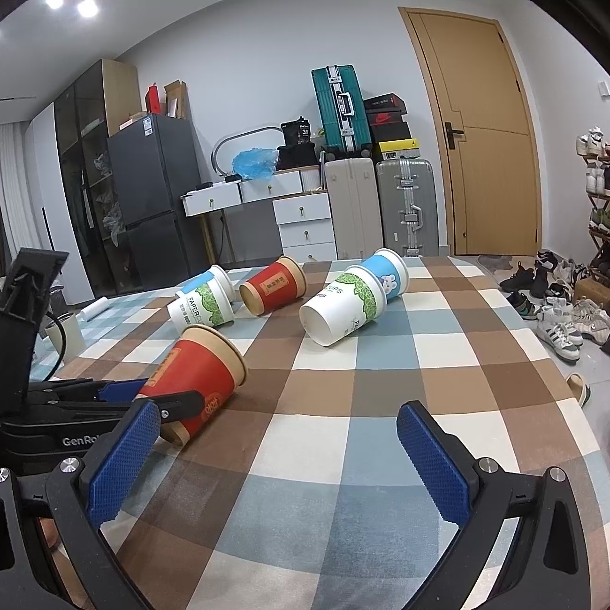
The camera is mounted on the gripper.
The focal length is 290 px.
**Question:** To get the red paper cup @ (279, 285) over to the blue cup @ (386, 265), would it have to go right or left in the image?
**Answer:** right

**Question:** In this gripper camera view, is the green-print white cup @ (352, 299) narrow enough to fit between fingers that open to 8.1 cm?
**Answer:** yep

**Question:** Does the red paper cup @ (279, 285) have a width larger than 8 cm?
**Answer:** nope

